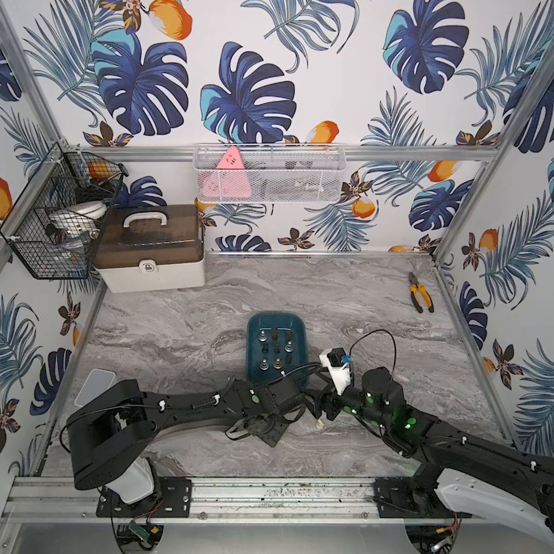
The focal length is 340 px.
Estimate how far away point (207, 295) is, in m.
1.135
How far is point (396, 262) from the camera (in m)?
1.226
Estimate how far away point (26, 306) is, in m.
0.832
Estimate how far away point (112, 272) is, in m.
1.027
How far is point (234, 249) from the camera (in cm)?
127.8
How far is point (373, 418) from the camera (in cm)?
67.4
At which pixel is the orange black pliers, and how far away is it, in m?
(416, 289), 1.132 m
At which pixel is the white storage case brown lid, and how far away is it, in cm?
(147, 247), 104.1 cm
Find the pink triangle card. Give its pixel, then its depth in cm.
(230, 173), 94.2 cm
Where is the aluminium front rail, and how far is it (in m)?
(329, 500), 0.772 m
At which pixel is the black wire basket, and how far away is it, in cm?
(52, 226), 86.0 cm
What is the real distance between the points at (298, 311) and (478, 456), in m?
0.632
